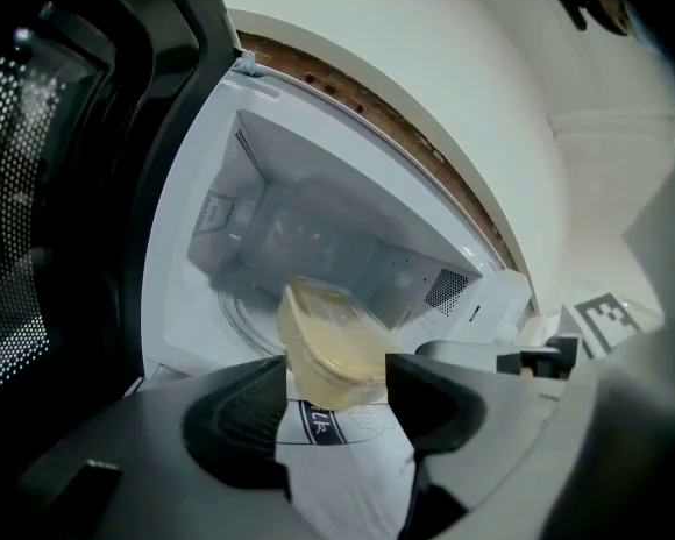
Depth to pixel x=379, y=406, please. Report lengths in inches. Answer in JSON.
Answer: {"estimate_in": 8.3}
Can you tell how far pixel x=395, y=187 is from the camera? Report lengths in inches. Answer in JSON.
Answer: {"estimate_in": 4.5}
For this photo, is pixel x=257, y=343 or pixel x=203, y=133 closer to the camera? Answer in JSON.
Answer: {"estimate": "pixel x=203, y=133"}
